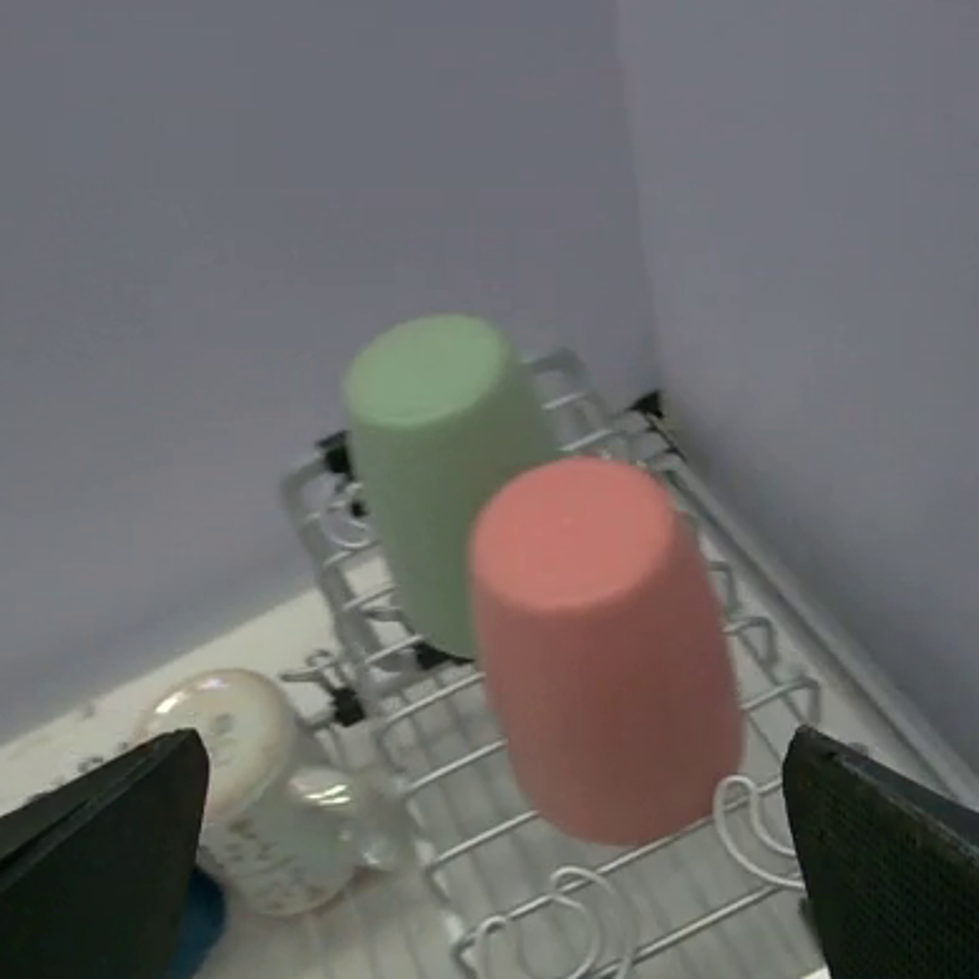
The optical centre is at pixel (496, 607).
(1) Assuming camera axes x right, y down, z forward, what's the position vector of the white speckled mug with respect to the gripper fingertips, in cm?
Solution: -9.6, 8.0, 31.4
